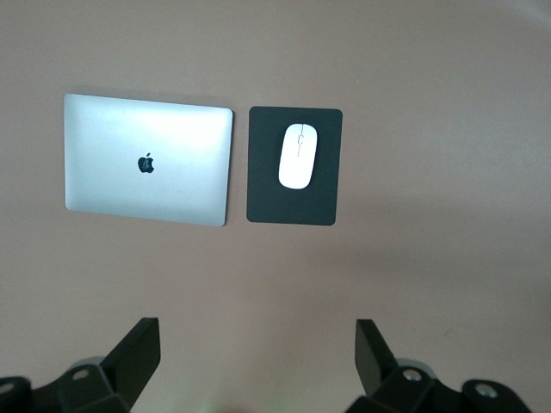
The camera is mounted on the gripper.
The estimated depth of the surface at <485, 363> from the camera is 25.7 in.
The z-distance from the camera to the surface at <302, 222> is 24.4 in.
When the surface at <467, 30> and the surface at <264, 338> are compared by distance to the camera, the closer is the surface at <467, 30>.
As far as I can tell, the surface at <504, 272> is 24.5 in from the camera.
A string stretched from the surface at <504, 272> to the surface at <264, 338> would measure 18.6 in.
The camera's distance to the surface at <35, 118> comes out to 23.8 in.
